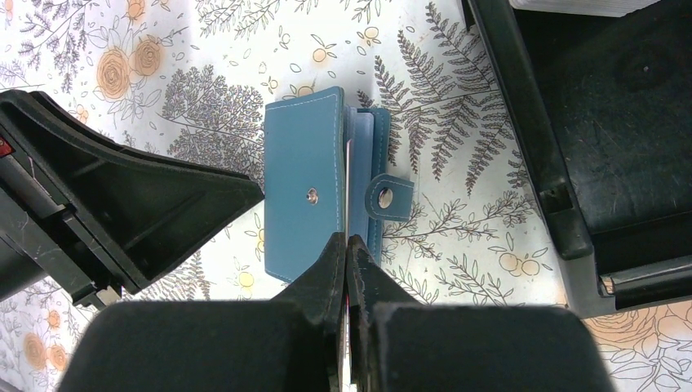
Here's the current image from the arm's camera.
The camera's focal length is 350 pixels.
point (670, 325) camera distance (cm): 15.8
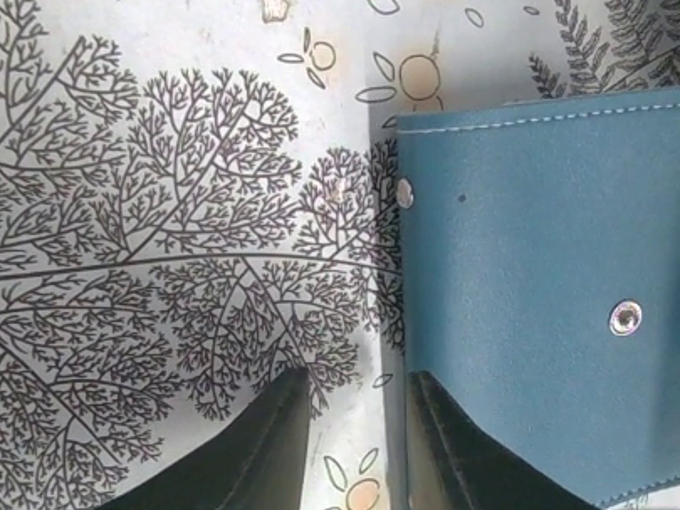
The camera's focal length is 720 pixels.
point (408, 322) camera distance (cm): 15.4
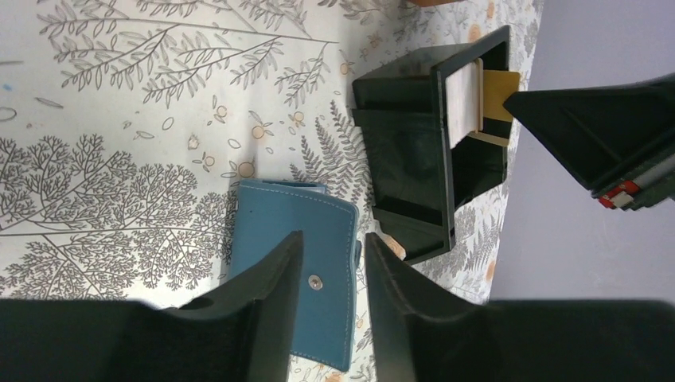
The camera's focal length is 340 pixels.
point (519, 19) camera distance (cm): 49.3
